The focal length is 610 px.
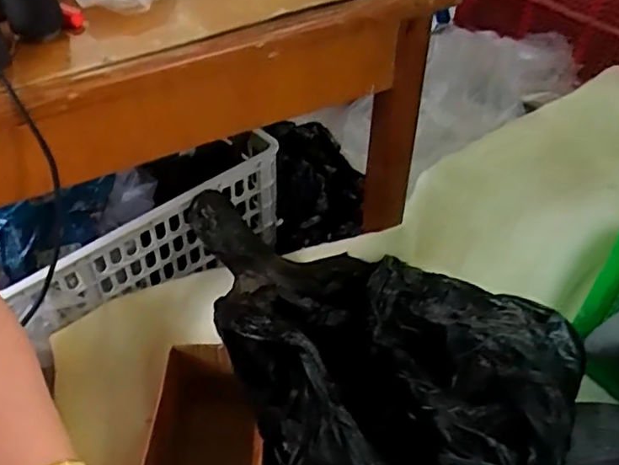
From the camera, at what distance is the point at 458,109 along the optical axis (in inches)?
49.98

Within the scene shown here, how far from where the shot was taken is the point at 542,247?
1138 mm

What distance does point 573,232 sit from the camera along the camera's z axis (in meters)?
1.145

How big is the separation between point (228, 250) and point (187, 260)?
108 millimetres

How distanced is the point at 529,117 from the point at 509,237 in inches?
12.29

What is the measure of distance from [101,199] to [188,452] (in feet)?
1.292

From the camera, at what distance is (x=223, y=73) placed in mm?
587

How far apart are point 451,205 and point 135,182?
57.1 centimetres

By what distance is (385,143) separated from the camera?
78.4 centimetres

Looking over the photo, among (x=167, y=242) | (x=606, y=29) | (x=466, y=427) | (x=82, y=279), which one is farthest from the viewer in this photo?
(x=606, y=29)

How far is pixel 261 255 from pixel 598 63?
3.444 feet

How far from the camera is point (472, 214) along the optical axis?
3.804 ft

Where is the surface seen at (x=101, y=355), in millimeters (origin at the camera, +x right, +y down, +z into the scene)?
(-324, 190, 909)

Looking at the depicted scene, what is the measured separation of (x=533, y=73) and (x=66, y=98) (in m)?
1.201

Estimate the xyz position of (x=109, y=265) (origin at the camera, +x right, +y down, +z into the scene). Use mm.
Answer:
(-287, 48, 844)

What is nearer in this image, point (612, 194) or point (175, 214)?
point (175, 214)

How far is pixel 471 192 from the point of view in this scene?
1177 millimetres

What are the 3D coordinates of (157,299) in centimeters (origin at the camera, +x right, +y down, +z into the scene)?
(-23.7, 10.4, 92.0)

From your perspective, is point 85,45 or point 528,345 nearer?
point 85,45

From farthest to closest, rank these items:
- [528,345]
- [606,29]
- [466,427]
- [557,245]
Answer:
[606,29]
[557,245]
[528,345]
[466,427]

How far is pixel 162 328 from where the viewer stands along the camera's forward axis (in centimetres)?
91.3

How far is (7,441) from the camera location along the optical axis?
0.281 metres

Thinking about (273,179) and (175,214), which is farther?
(273,179)
